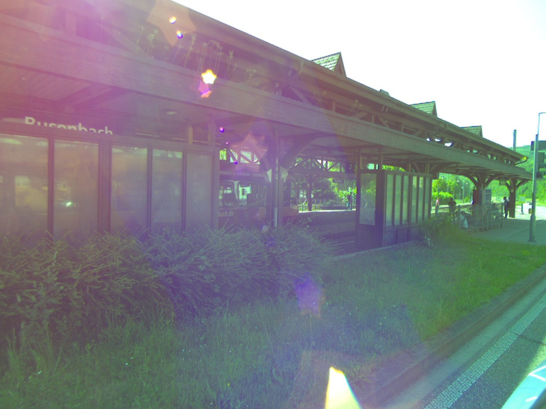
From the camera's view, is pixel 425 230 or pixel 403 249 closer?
pixel 403 249

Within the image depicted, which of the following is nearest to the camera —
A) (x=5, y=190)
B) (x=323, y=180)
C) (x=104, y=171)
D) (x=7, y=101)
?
(x=5, y=190)

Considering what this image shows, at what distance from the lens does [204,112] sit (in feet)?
19.9

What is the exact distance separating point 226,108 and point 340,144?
18.4ft

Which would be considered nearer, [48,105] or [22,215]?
[48,105]

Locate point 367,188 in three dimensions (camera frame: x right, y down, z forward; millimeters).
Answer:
(2799, -454, 11005)

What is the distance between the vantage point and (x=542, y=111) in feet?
112

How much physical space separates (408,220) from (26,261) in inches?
444

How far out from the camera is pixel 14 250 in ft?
10.8

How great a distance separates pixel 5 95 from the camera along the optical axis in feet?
16.7

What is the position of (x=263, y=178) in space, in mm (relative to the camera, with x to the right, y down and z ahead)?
(-240, -617, 9049)

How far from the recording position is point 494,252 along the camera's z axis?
9.22 m

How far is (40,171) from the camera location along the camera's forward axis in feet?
13.3

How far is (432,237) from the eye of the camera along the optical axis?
1120 centimetres

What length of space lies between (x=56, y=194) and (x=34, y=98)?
2.12 metres

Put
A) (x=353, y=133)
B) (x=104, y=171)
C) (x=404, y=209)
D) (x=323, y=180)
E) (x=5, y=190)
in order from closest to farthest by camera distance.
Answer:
(x=5, y=190)
(x=104, y=171)
(x=353, y=133)
(x=404, y=209)
(x=323, y=180)

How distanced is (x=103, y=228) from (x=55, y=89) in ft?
6.31

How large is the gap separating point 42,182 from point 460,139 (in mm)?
20231

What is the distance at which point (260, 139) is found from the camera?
9450mm

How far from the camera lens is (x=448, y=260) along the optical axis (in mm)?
7994

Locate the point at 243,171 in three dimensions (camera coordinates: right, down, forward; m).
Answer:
(-1.56, -1.62, 18.73)

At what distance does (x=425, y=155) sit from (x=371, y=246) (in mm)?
4516

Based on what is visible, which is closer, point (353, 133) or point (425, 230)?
point (353, 133)
